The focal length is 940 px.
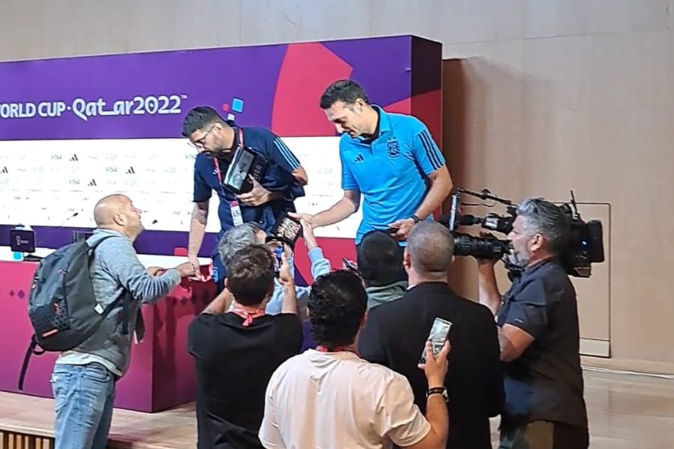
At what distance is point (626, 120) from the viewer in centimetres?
542

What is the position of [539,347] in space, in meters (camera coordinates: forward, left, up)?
(2.78, -0.60, -0.36)

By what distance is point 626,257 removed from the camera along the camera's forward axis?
5.47 metres

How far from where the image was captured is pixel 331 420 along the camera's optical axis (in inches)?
86.4

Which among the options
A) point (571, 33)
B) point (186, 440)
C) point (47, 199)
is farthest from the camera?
point (47, 199)

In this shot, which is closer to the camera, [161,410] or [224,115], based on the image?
[161,410]

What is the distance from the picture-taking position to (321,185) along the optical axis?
223 inches

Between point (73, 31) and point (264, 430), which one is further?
point (73, 31)

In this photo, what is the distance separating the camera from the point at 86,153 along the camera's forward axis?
6547mm

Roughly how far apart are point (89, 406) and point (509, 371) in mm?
1606

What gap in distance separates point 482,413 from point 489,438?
0.36 ft

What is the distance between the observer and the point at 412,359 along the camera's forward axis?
250 centimetres

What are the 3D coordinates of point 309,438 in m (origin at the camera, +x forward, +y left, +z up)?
(2.23, 0.07, -0.51)

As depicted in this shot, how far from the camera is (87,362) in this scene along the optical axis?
3488 millimetres

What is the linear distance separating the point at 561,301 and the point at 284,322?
0.82m

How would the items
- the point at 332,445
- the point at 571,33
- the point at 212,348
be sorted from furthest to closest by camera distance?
the point at 571,33 > the point at 212,348 > the point at 332,445

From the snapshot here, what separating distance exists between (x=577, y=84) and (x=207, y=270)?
244cm

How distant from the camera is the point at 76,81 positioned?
654cm

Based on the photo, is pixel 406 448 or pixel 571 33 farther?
pixel 571 33

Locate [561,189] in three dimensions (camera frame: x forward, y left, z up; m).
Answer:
(5.60, -1.34, 0.21)

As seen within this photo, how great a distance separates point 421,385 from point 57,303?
62.3 inches

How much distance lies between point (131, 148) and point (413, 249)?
4.15m

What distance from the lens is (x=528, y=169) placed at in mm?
5691
